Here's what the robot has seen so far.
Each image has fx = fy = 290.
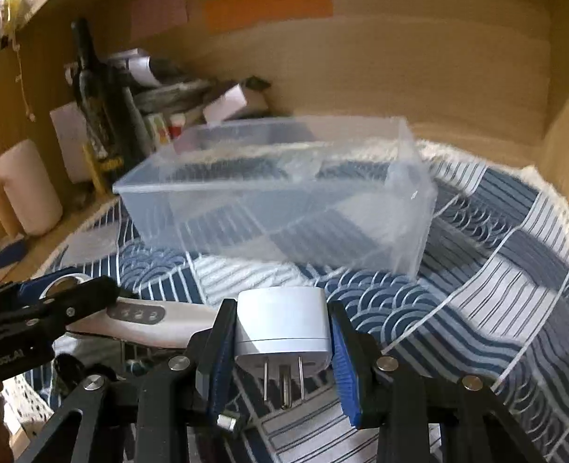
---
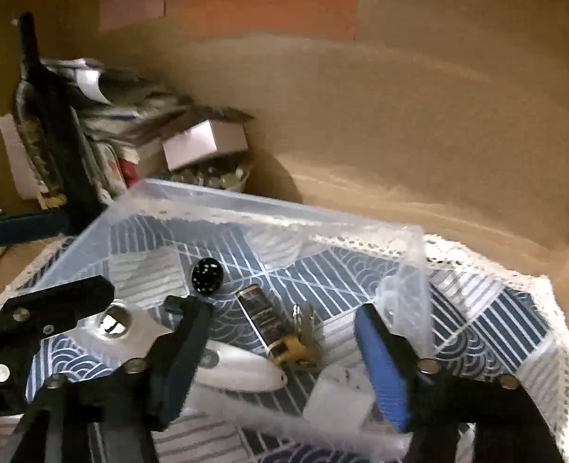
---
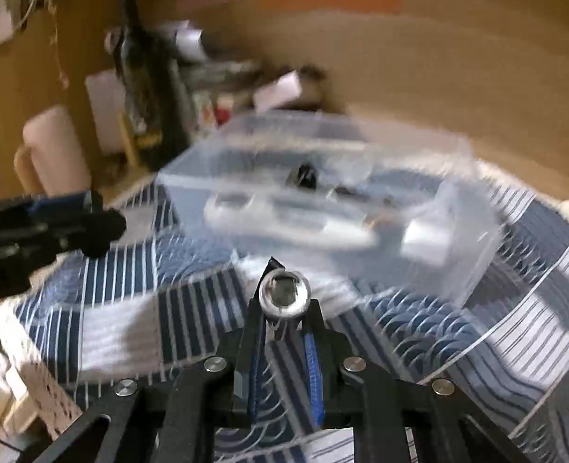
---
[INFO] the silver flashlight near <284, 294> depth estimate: 11.3 cm
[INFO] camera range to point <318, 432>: 13.3 cm
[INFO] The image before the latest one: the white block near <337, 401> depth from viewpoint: 13.8 cm
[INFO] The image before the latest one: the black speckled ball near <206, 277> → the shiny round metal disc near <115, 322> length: 8.5 cm
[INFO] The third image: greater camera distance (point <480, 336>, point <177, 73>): Point <177, 73>
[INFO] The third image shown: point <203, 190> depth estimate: 20.9 cm
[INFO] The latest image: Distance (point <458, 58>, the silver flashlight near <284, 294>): 36.3 cm
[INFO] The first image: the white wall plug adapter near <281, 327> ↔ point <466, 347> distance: 13.1 cm
